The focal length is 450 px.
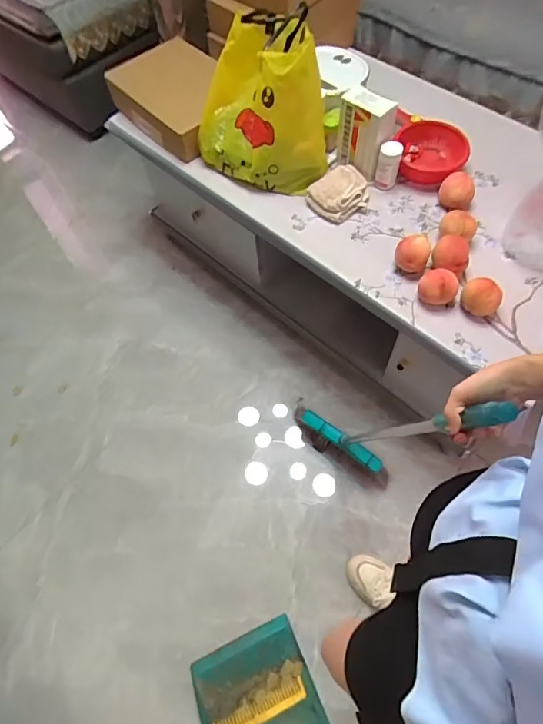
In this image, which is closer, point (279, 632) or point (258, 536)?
point (279, 632)

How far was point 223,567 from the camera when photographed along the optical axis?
1130 millimetres

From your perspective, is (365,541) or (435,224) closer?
(435,224)

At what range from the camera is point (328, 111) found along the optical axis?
107.6 centimetres

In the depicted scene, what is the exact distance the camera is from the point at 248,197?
1.070 meters

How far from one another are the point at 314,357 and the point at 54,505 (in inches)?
33.59

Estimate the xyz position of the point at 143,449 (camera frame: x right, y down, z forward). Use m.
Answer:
(-0.367, 0.250, 1.279)

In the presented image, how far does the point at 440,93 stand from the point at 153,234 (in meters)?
1.000

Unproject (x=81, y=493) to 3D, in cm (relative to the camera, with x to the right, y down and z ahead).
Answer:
(-53.5, 37.0, 125.0)

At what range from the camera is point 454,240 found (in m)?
0.947

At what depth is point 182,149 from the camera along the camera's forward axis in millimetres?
1142

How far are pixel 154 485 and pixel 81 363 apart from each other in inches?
20.14

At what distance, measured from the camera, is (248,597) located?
1.105 meters

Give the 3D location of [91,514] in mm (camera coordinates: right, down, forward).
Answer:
(-481, 407, 1188)

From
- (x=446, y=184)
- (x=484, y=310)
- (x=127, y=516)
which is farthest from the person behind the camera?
(x=127, y=516)

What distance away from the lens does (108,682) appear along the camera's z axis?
1053 millimetres

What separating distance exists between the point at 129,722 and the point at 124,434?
2.268 ft

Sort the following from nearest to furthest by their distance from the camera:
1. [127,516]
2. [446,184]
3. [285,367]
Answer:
1. [446,184]
2. [127,516]
3. [285,367]

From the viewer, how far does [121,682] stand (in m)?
1.054

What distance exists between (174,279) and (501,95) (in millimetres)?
1338

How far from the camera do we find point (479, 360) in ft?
2.880

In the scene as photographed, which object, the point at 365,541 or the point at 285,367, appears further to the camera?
the point at 285,367

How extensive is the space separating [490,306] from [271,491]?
726 mm
